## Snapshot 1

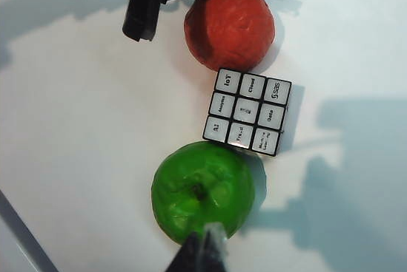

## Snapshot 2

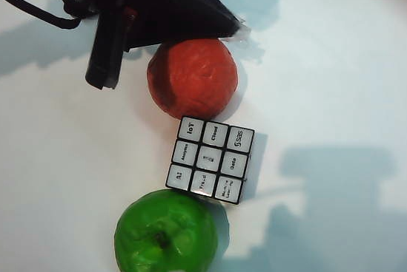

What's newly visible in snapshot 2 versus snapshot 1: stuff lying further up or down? Up
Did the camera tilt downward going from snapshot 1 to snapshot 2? No
